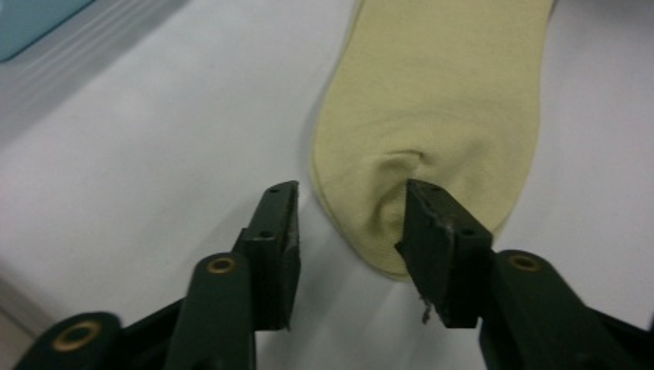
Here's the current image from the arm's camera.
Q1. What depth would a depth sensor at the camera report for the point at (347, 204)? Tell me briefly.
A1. The point at (347, 204) sits about 11.3 cm away.

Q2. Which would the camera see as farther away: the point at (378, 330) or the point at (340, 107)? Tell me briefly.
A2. The more distant is the point at (340, 107).

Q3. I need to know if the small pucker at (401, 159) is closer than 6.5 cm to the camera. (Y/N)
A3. N

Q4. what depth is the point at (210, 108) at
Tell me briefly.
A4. Around 12.9 cm.

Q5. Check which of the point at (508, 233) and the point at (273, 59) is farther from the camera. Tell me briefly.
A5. The more distant is the point at (273, 59).

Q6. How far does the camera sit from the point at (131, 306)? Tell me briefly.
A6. About 10.0 cm from the camera.

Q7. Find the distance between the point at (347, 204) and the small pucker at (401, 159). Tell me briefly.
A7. Roughly 2.4 cm.

